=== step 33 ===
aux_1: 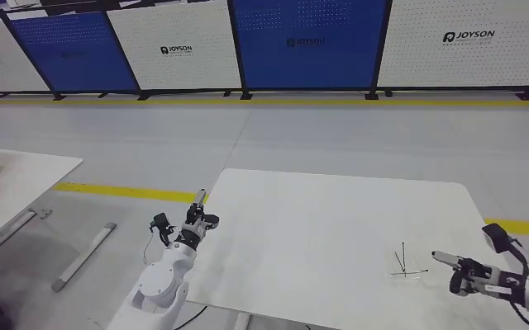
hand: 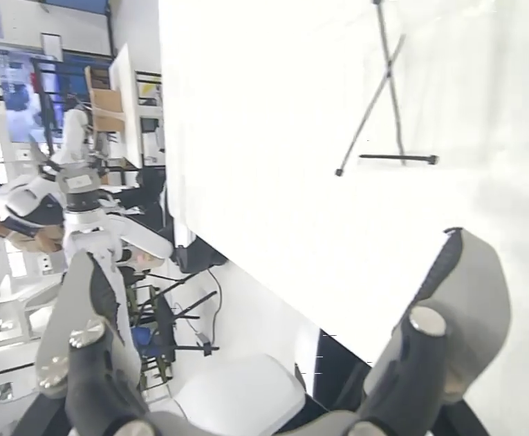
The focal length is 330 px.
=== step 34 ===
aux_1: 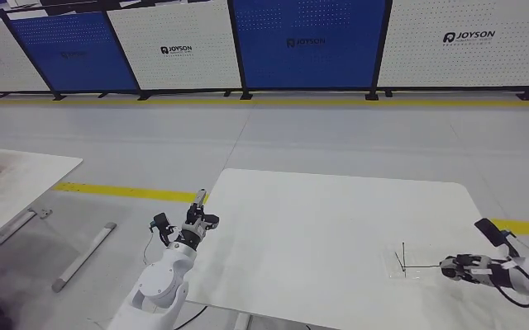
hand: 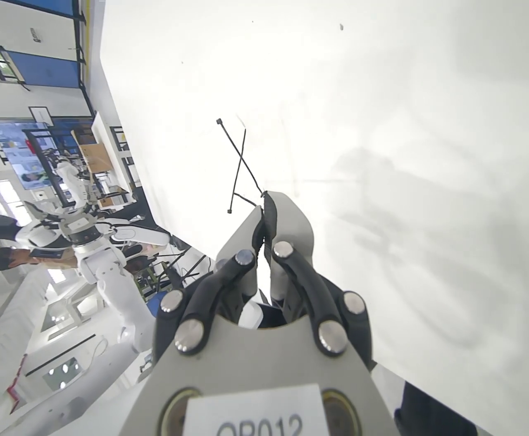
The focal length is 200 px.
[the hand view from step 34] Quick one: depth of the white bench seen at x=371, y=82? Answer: 12.2 cm
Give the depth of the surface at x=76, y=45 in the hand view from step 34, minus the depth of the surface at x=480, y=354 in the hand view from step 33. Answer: 295.6 cm
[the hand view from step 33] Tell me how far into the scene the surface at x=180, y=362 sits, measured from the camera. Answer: 389.9 cm
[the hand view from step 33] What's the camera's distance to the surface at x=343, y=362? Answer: 79.6 cm
